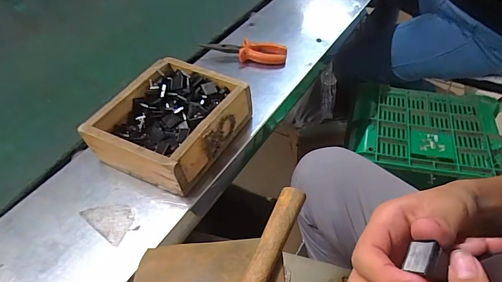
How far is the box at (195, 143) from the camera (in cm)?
48.5
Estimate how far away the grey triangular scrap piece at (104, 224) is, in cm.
42.3
